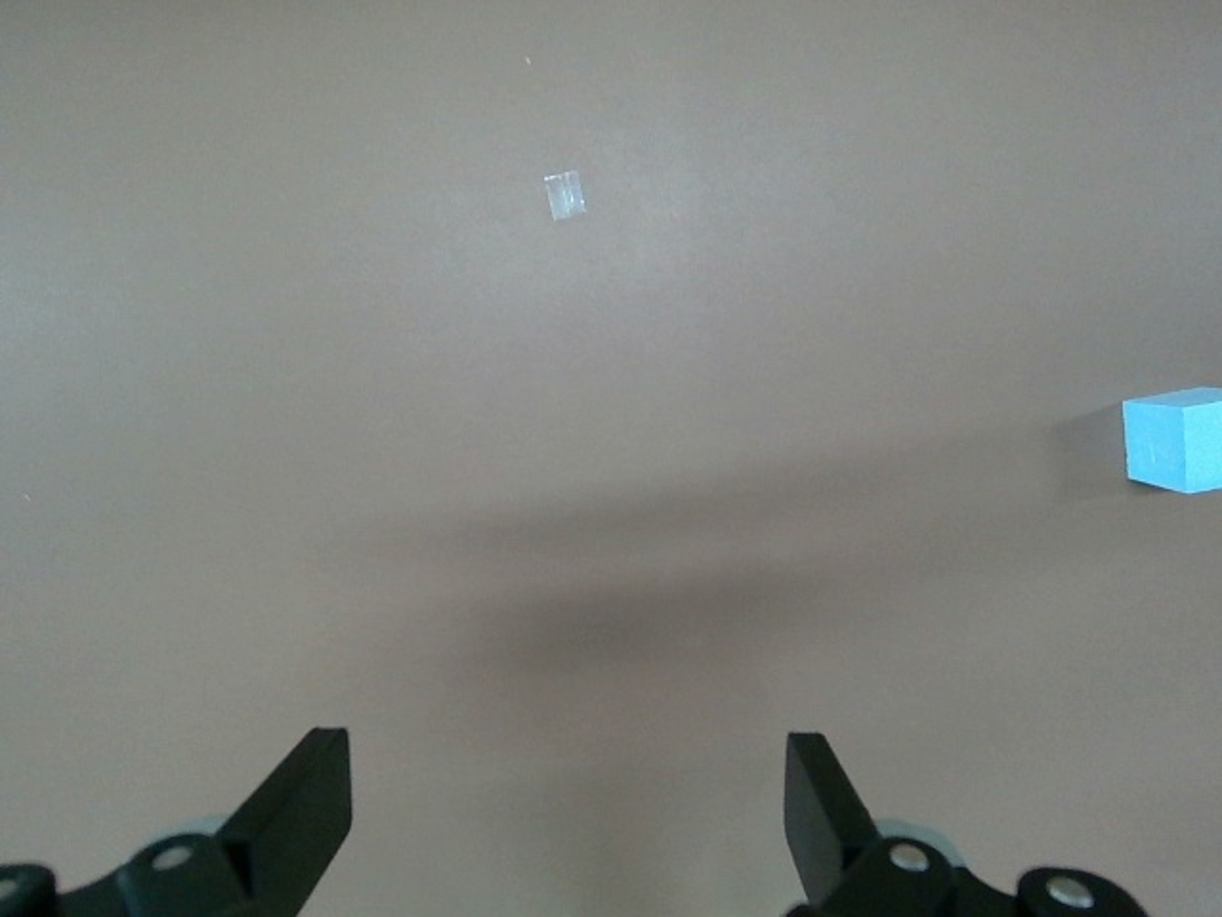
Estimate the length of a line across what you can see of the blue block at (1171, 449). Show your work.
Actual span ≈ 7.0 cm
Edge pixels: (1171, 392), (1171, 490)
Span in pixels = 490 − 392 = 98 px
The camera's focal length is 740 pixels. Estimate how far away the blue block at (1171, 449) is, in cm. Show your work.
Depth = focal length × actual span ÷ span in pixels = 740 × 7.0 ÷ 98 = 52.9 cm
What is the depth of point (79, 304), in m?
0.55
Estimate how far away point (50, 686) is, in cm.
60.5
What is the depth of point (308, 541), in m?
0.58
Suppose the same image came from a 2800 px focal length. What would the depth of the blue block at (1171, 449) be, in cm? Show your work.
Depth = focal length × actual span ÷ span in pixels = 2800 × 7.0 ÷ 98 = 200.0 cm
